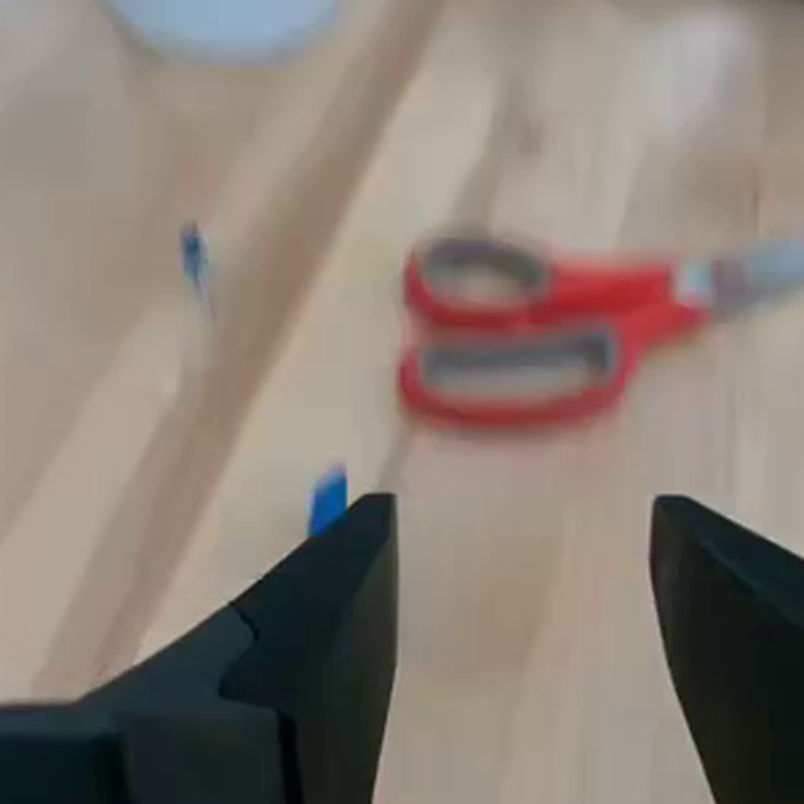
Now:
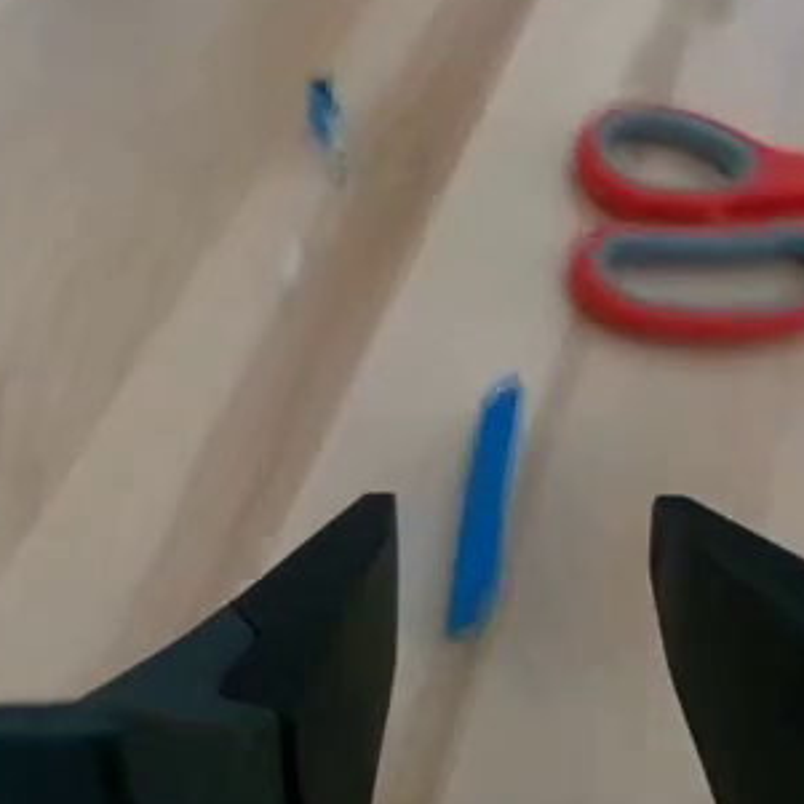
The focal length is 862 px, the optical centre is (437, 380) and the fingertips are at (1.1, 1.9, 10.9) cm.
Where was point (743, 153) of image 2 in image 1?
[540, 268]
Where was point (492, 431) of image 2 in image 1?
[330, 515]
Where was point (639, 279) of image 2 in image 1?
[457, 378]
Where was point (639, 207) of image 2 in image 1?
[456, 318]
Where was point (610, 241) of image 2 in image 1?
[432, 349]
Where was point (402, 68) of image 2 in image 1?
[262, 214]
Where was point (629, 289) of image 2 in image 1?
[448, 388]
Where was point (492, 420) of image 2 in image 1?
[330, 506]
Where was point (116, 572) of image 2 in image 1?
[23, 657]
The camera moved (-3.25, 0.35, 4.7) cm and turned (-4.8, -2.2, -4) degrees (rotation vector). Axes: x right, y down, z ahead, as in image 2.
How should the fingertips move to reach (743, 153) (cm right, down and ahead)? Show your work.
Match in image 1: (540, 268)
Lens distortion: small
Corrected for the turn = (540, 268) rotated by (4.8, 2.2, 4) degrees = (586, 202)
Shift in x = 586 − 743 = -157 px
Pixels from centre = 586 − 437 = 149 px
Depth = (focal length × move right − pixels from centre × move ahead) / shift = (862 × (-3.25) − 149 × 4.7) / (-157) = (-2801.5 − 700.3) / (-157) = -3501.8 / (-157) = 22.3 cm
Right of the camera = (x − centre x) × depth / focal length = (743 − 437) × 22.3 / 862 = 7.9 cm
Down from the camera = (y − centre y) × depth / focal length = (153 − 380) × 22.3 / 862 = -5.9 cm
Offset = (right, down, depth) − fingertips = (7.9, -5.9, 22.3) − (1.1, 1.9, 10.9) = (6.8, -7.8, 11.4) cm
Between the fingers? no
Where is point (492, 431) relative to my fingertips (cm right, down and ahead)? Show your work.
Match in image 1: (330, 515)
Lens distortion: small
Corrected for the turn = (330, 515) rotated by (4.8, 2.2, 4) degrees = (358, 435)
Shift in x = 358 − 492 = -134 px
Pixels from centre = 358 − 437 = -79 px
Depth = (focal length × move right − pixels from centre × move ahead) / shift = (862 × (-3.25) − (-79) × 4.7) / (-134) = (-2801.5 − (-371.3)) / (-134) = -2430.2 / (-134) = 18.1 cm
Right of the camera = (x − centre x) × depth / focal length = (492 − 437) × 18.1 / 862 = 1.2 cm
Down from the camera = (y − centre y) × depth / focal length = (431 − 380) × 18.1 / 862 = 1.1 cm
Offset = (right, down, depth) − fingertips = (1.2, 1.1, 18.1) − (1.1, 1.9, 10.9) = (0.1, -0.8, 7.2) cm
Between the fingers? no
